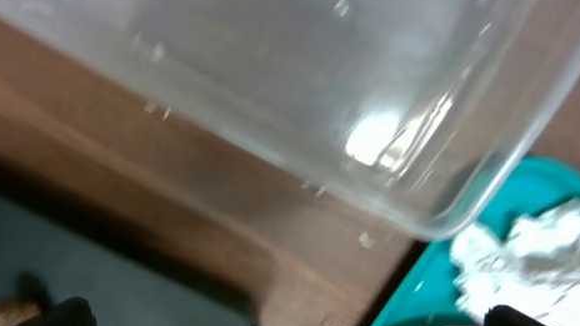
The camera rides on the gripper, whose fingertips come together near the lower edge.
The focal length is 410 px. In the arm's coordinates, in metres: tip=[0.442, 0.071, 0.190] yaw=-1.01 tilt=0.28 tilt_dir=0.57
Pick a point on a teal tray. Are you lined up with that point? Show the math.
Teal tray: pixel (545, 182)
Going straight down, the gripper lands at: (289, 177)
Offset right in the image ≈ 0.176 m
Offset up in the image ≈ 0.000 m
Image right, in the arm's axes = (cos(yaw), sin(yaw)) = (cos(-1.01), sin(-1.01)) = (0.532, -0.847)
Image up, in the arm's axes = (-sin(yaw), cos(yaw)) = (0.847, 0.532)
Move = offset right × image right + offset up × image up = 0.176 × (0.532, -0.847) + 0.000 × (0.847, 0.532) = (0.094, -0.149) m
New position = tip + move = (0.442, 0.071) + (0.094, -0.149) = (0.536, -0.078) m
Length of the move = √(0.094² + (-0.149)²) = 0.176 m
Lined up (within 0.02 m)? 0.176 ≥ 0.02, so no
